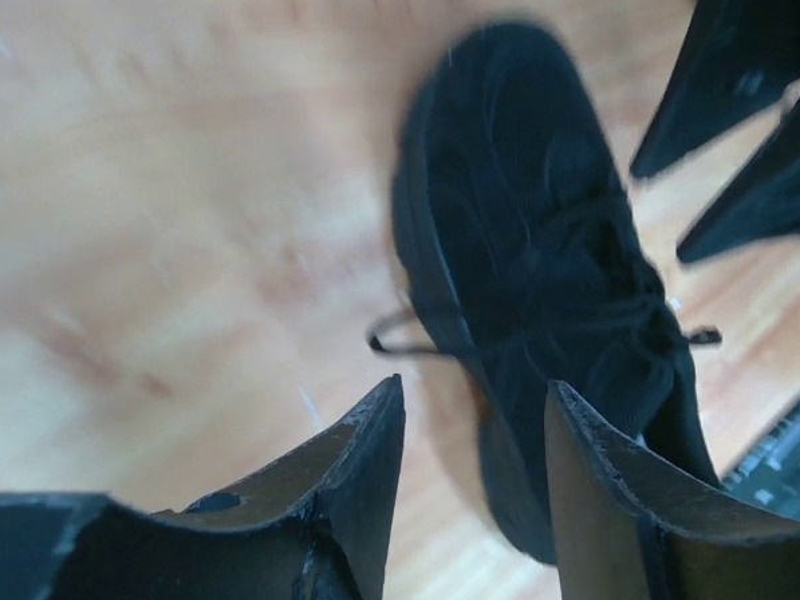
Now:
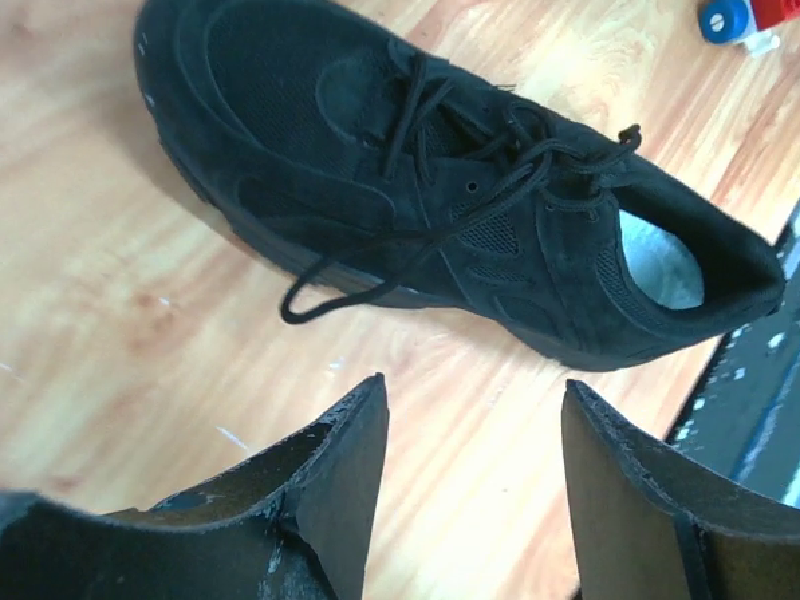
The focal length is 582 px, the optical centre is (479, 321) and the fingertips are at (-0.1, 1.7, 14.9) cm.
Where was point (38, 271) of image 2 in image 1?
[216, 192]
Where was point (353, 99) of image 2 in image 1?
[568, 167]
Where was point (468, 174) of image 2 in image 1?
[592, 277]
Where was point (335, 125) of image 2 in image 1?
[547, 168]
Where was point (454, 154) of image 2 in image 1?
[595, 256]
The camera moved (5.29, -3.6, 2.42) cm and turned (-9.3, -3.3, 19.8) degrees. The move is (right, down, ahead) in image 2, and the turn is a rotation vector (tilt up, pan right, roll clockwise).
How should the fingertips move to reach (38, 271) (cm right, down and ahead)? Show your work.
In image 1: (216, 192)
Lens distortion: small
Without the rotation = (216, 192) rotated by (9.3, 3.3, -19.8) degrees = (202, 190)
Shift in x = 202 - 38 = 164 px
Pixels from centre = 202 - 479 = -277 px
Depth = (focal length * move right - pixels from centre * move ahead) / shift = (582 * 5.29 - (-277) * 2.42) / 164 = (3078.78 - (-670.34)) / 164 = 3749.12 / 164 = 22.9 cm
Right of the camera: about -17.6 cm
Down from the camera: about -2.0 cm
Offset = (right, down, depth) - fingertips = (-17.6, -2.0, 22.9) - (-0.1, 1.7, 14.9) = (-17.5, -3.7, 8.0) cm
If I closed now, would that point be between the fingertips? no
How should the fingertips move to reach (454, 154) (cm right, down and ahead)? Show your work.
In image 1: (595, 256)
Lens distortion: small
Without the rotation = (595, 256) rotated by (9.3, 3.3, -19.8) degrees = (588, 114)
Shift in x = 588 - 454 = 134 px
Pixels from centre = 588 - 479 = 109 px
Depth = (focal length * move right - pixels from centre * move ahead) / shift = (582 * 5.29 - 109 * 2.42) / 134 = (3078.78 - 263.78) / 134 = 2815 / 134 = 21.0 cm
Right of the camera = (x - centre x) * depth / focal length = (454 - 479) * 21.0 / 582 = -0.9 cm
Down from the camera = (y - centre y) * depth / focal length = (154 - 321) * 21.0 / 582 = -6.0 cm
Offset = (right, down, depth) - fingertips = (-0.9, -6.0, 21.0) - (-0.1, 1.7, 14.9) = (-0.8, -7.7, 6.1) cm
If I closed now, would that point be between the fingertips? no
